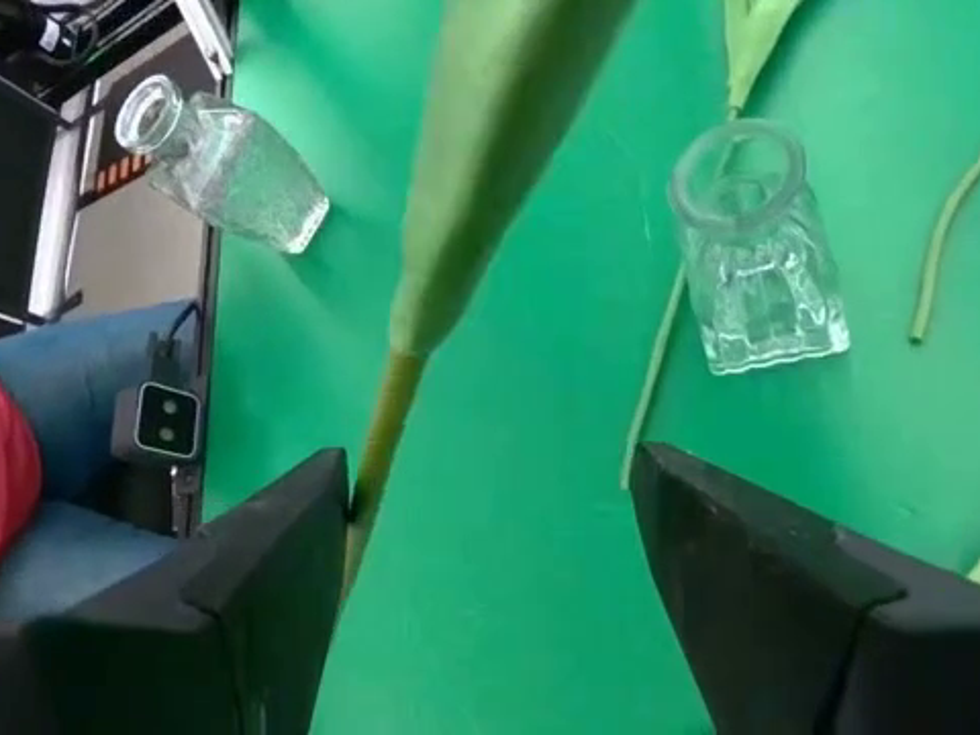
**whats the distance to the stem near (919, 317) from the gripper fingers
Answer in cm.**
23.3cm.

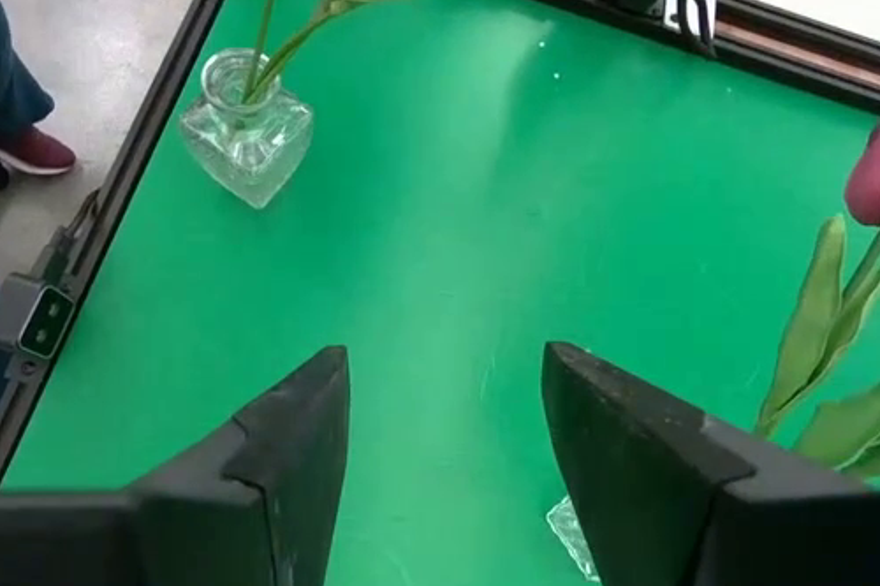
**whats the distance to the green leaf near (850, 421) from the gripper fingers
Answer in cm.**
21.6cm.

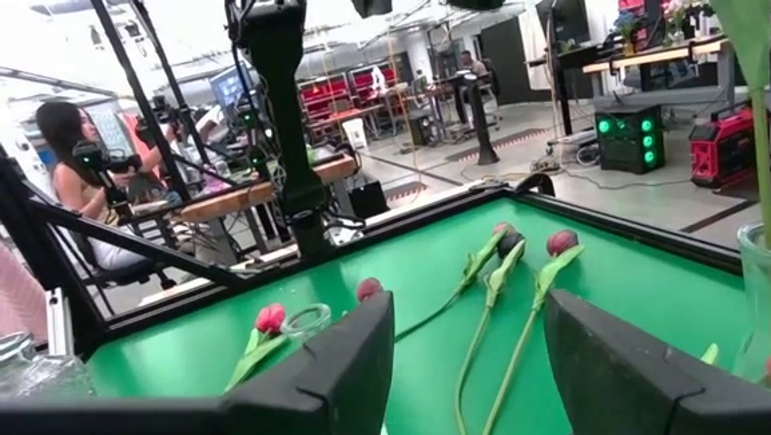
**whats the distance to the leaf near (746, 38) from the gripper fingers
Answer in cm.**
18.3cm.

